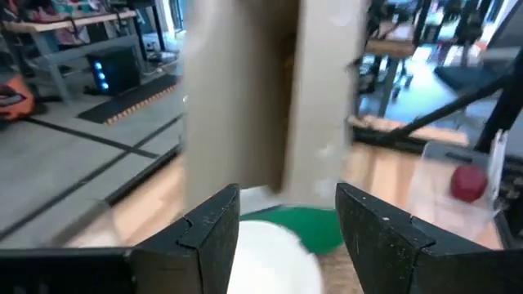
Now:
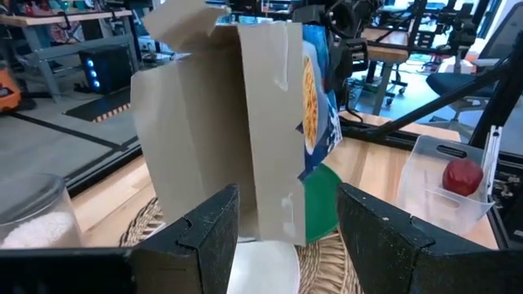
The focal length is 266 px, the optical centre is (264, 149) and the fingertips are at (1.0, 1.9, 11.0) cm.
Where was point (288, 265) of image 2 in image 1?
[308, 271]
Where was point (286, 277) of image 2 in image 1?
[306, 282]
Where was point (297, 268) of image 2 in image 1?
[318, 275]
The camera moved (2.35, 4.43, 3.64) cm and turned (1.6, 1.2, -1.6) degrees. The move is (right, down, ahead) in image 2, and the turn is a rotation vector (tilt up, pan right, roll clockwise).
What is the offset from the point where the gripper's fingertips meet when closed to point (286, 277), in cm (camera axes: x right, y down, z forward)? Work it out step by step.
Match in image 1: (306, 282)
Lens distortion: small, but the parallax is too slight for a reliable depth
Estimated depth: about 29.6 cm
Right of the camera = (x - centre x) * depth / focal length = (286 - 264) * 29.6 / 266 = 2.4 cm
Down from the camera = (y - centre y) * depth / focal length = (277 - 149) * 29.6 / 266 = 14.2 cm
From the fingertips = (right, down, depth) - fingertips = (2.4, 14.2, 29.6) - (1.0, 1.9, 11.0) = (1.4, 12.3, 18.6) cm
Between the fingers? no
